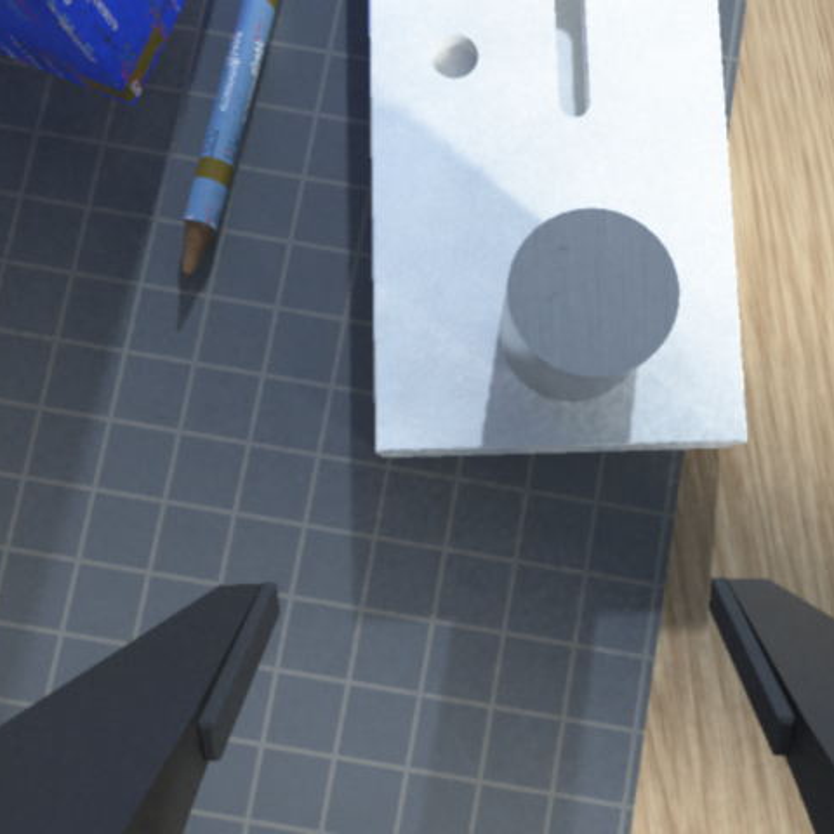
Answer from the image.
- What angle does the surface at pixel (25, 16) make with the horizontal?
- 90°
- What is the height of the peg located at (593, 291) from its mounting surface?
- 4 centimetres
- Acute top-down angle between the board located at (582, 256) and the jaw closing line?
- 89°
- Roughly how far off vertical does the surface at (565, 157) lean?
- 90°
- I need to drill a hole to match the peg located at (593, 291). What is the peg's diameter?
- 4 centimetres
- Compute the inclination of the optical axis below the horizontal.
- 82°
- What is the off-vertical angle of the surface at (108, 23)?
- 0°
